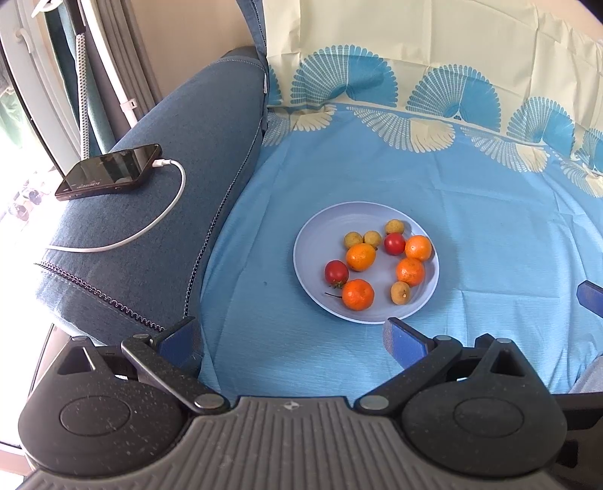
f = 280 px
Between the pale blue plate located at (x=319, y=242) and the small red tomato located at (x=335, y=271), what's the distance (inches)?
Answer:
2.4in
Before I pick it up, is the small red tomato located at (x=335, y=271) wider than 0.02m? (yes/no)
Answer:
yes
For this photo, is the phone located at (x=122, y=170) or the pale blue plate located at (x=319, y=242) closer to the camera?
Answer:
the phone
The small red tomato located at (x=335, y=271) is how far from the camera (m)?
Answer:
0.351m
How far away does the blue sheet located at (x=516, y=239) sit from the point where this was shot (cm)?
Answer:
38.2cm
